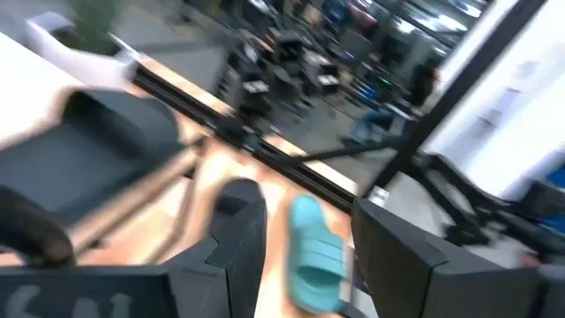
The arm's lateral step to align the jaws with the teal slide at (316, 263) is 41 mm right.
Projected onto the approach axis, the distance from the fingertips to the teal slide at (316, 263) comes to 285 mm.
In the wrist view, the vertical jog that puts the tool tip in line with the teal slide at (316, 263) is 260 mm down.
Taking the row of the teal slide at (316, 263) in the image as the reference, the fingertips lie above it.
